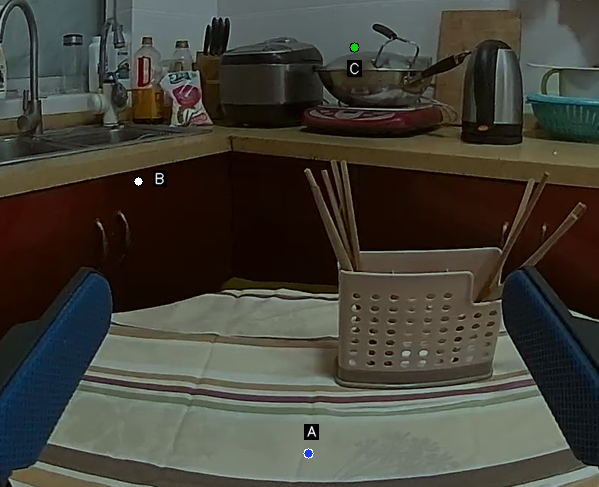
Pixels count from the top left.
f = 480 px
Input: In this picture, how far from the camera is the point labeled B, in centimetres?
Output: approximately 96.2 cm
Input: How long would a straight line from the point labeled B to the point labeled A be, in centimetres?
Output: approximately 71.4 cm
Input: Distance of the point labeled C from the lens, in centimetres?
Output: approximately 151.8 cm
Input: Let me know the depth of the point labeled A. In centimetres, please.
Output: approximately 43.1 cm
